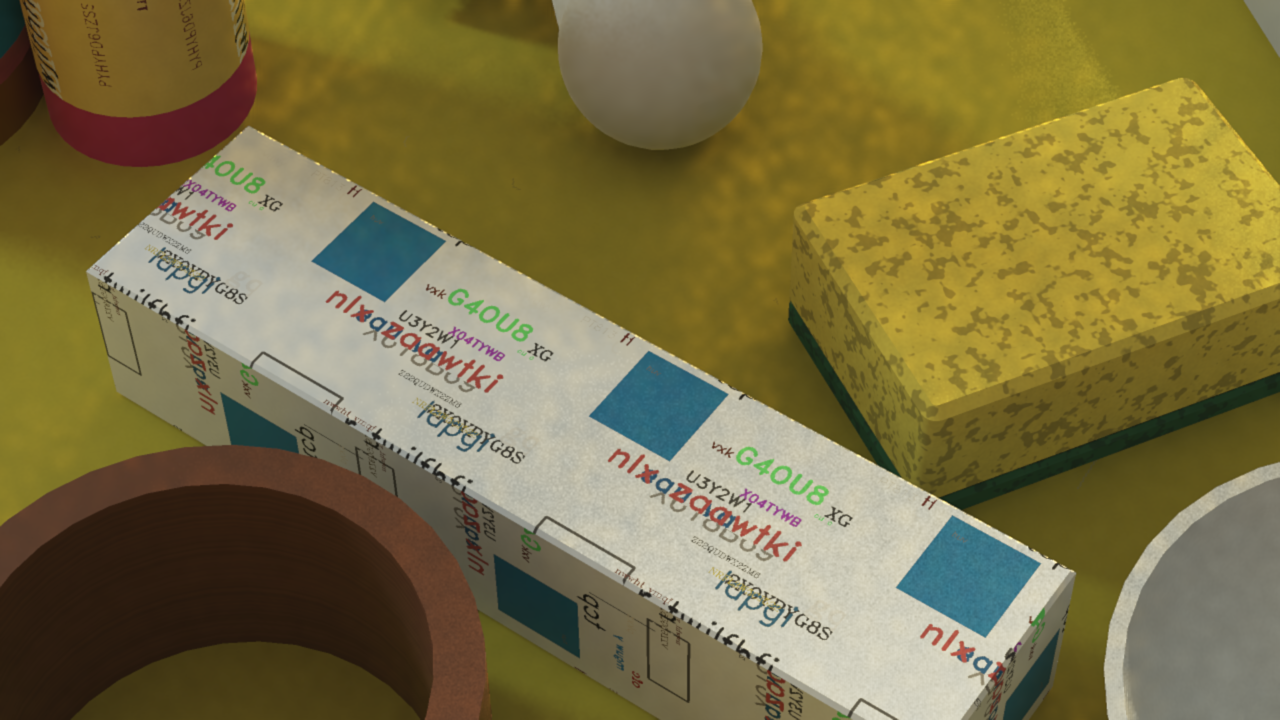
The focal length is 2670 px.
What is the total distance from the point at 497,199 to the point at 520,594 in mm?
111

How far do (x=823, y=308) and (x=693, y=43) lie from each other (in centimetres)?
6.3

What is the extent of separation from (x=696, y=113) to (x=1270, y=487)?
143mm

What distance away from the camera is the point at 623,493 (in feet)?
1.512

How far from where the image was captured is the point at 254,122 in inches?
22.46

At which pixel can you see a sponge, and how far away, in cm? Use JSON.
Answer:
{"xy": [1046, 294], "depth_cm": 49.3}

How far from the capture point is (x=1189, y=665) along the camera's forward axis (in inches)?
18.34

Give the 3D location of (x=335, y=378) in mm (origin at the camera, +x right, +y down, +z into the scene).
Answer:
(-54, 3, 478)

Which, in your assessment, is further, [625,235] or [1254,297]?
[625,235]

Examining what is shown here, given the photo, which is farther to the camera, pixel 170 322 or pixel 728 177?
pixel 728 177

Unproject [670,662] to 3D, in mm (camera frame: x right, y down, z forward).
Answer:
(5, 52, 458)

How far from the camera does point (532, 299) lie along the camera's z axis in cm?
48.9

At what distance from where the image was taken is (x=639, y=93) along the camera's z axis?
53.6 centimetres

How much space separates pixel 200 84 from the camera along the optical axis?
551 mm

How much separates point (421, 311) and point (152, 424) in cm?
6.7

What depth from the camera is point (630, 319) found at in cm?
53.5

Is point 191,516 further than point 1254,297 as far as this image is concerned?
No

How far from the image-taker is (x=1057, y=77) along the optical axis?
577 mm
